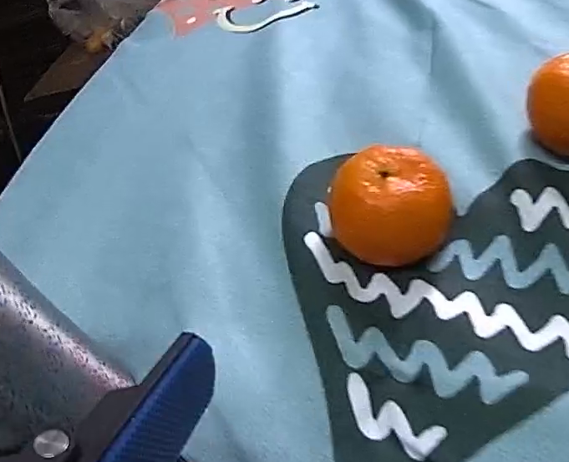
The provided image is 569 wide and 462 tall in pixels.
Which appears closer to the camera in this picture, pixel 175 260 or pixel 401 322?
pixel 401 322

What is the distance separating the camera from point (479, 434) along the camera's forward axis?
134mm

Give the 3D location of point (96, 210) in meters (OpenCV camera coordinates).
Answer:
(-0.098, -0.009, 0.254)

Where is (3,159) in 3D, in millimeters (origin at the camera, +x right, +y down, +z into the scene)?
(-1009, -218, 1606)

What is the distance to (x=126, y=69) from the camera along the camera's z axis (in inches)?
13.48

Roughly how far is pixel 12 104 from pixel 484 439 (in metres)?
1.714

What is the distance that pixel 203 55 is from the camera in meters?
0.320

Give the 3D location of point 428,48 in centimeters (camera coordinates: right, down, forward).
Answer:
(7.6, -10.1, 26.1)

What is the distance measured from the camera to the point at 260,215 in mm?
216

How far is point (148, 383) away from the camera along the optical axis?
9.8cm

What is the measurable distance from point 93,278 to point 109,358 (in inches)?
2.15

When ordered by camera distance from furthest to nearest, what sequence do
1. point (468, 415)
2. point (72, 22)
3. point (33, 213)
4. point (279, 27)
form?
1. point (72, 22)
2. point (279, 27)
3. point (33, 213)
4. point (468, 415)

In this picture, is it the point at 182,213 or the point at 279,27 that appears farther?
the point at 279,27

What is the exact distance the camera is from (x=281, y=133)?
246 mm

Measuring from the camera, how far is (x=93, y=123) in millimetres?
309

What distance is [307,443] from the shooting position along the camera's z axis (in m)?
0.152

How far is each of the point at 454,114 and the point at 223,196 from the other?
0.112 metres

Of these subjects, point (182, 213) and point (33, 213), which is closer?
point (182, 213)

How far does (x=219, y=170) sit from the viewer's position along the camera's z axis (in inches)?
9.52

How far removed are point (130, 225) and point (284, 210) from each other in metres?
0.079

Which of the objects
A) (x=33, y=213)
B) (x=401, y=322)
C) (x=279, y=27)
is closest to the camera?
(x=401, y=322)

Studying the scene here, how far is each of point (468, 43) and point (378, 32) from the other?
57 millimetres

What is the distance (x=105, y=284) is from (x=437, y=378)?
0.481ft
